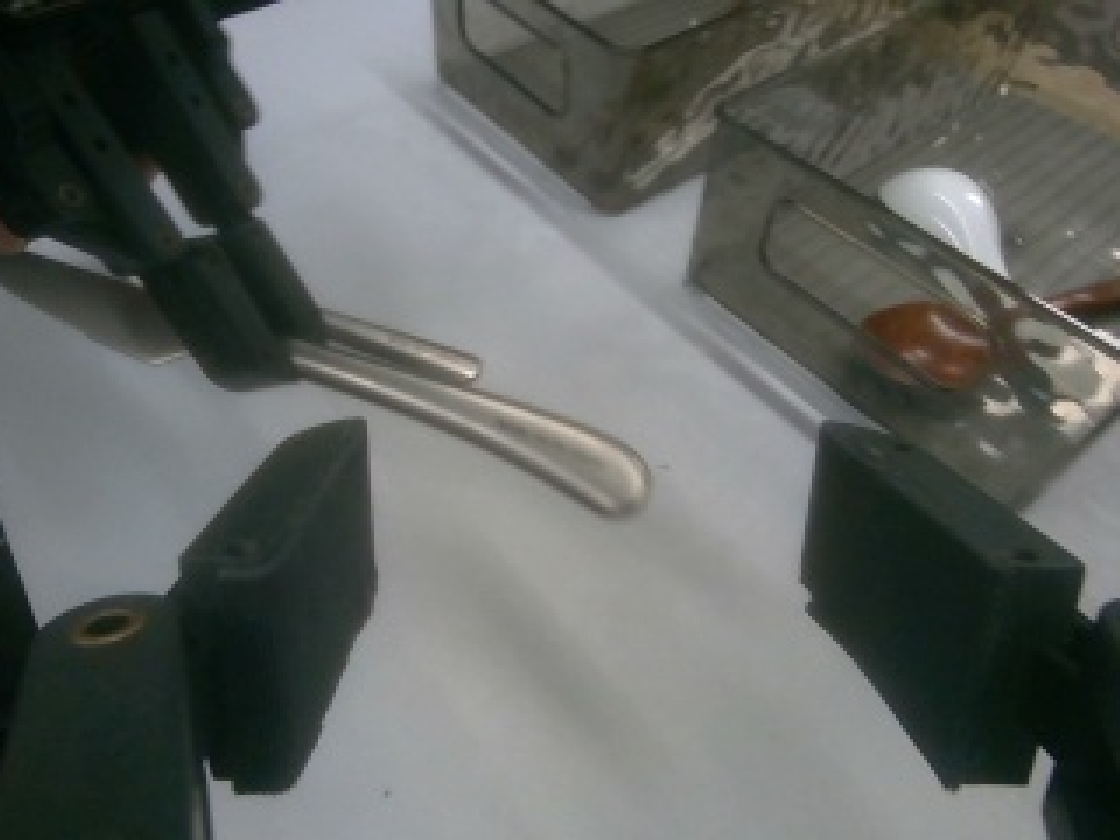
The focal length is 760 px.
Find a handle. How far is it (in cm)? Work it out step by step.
Location: (554, 446)
Edges: (334, 350), (645, 494)
Apparent span = sqrt((645 - 334)^2 + (494 - 350)^2) = 343 px
Actual span ≈ 9.3 cm
Depth = focal length * actual span / apparent span = 760 * 9.3 / 343 = 20.6 cm
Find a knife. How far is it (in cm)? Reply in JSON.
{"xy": [383, 386], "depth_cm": 20.1}
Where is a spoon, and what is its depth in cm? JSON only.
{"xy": [925, 330], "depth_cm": 26.2}
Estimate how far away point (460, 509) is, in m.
0.252
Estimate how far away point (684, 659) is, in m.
0.221
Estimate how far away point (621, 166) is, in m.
0.323
